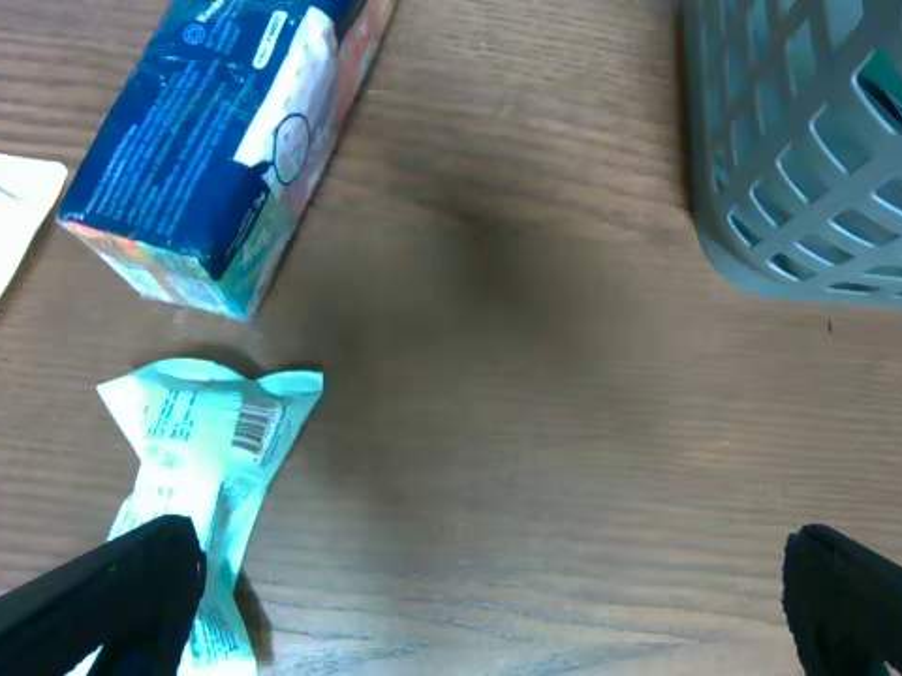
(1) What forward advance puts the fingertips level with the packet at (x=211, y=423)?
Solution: about 11.0 cm
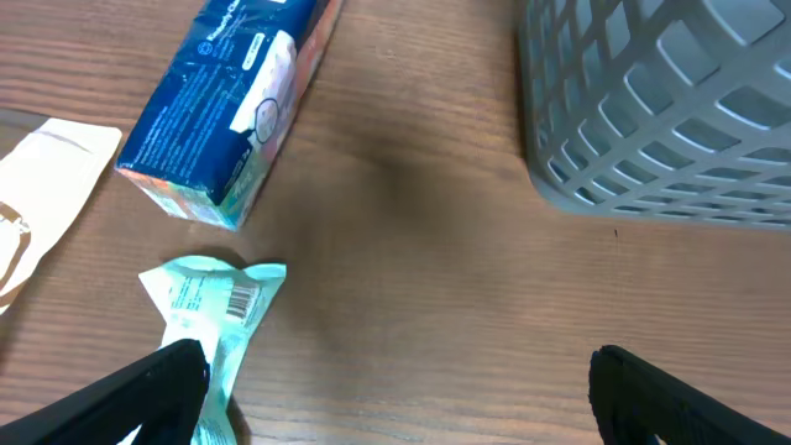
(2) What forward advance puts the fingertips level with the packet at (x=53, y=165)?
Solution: about 16.9 cm
